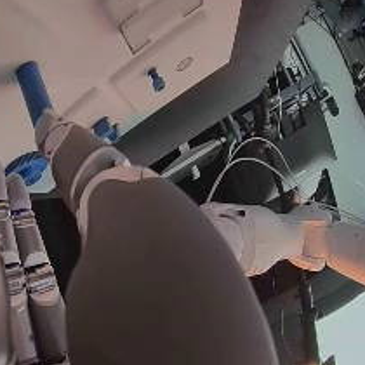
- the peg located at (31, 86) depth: 123 mm
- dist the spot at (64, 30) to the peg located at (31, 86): 41 mm
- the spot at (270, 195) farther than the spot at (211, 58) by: 1295 mm
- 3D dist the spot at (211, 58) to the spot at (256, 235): 261 mm
